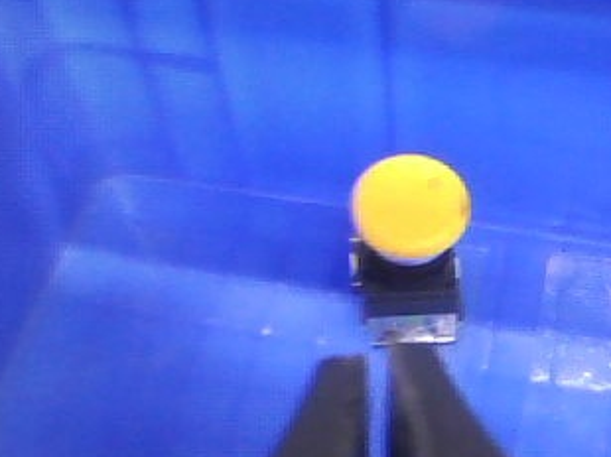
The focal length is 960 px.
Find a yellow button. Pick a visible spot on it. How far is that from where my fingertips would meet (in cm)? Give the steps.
Where the fingertips would meet: pixel (378, 421), depth ≈ 11.7 cm
Yellow button: pixel (410, 199), depth ≈ 29.9 cm
Ahead = object depth - fingertip depth = 29.9 - 11.7 = 18.2 cm
Right of the fingertips ≈ 1.1 cm
Down from the fingertips ≈ -1.9 cm
Distance = sqrt(ahead^2 + right^2 + down^2) = sqrt(18.2^2 + 1.1^2 + (-1.9)^2) = 18.3 cm
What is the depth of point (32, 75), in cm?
33.8
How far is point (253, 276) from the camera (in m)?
0.368
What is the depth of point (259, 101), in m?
0.346
